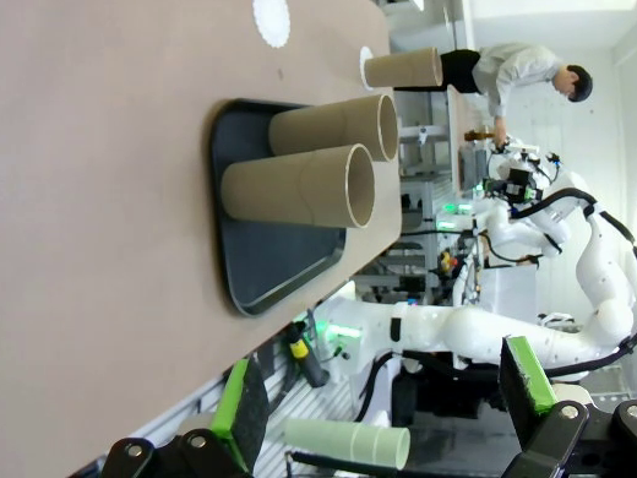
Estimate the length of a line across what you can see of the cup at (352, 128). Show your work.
Actual size ≈ 17.0 cm
Endpoints: (270, 128), (397, 128)
Size in pixels = 397 − 270 = 127 px
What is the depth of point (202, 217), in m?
0.461
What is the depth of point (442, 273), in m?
2.635
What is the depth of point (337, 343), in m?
1.023
